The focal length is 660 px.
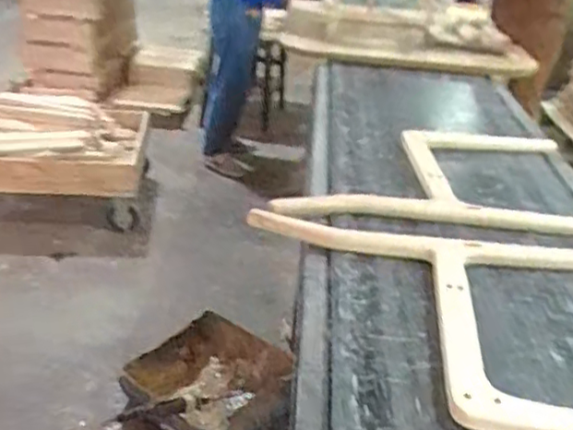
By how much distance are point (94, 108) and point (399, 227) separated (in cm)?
139.6

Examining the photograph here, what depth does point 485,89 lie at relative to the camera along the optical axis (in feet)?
7.86

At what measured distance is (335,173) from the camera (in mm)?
1647

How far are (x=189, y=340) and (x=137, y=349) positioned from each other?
162mm

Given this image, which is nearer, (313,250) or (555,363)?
(555,363)

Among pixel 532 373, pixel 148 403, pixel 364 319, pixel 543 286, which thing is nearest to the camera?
pixel 532 373

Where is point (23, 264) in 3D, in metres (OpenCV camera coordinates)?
(-0.859, 0.161, 2.147)

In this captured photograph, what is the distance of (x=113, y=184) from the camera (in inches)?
89.69

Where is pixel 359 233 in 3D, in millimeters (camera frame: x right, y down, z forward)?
(146, 38, 1325)

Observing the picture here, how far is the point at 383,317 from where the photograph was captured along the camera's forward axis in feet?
3.59

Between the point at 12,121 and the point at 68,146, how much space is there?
7.36 inches

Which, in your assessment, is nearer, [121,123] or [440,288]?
[440,288]

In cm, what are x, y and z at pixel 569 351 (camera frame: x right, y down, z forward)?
(44.8, 21.5, 104.9)

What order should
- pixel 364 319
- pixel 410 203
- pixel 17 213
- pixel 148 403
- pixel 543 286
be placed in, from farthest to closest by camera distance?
1. pixel 17 213
2. pixel 148 403
3. pixel 410 203
4. pixel 543 286
5. pixel 364 319

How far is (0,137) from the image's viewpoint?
79.51 inches

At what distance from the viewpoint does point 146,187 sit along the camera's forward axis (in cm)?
257.8

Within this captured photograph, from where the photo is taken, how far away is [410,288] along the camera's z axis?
116.3cm

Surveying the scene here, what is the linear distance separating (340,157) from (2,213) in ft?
4.30

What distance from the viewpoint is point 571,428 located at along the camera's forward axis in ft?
2.84

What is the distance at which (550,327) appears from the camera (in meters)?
1.10

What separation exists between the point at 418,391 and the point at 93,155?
5.298 ft

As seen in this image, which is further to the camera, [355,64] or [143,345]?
[355,64]

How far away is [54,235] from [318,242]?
1.44 metres
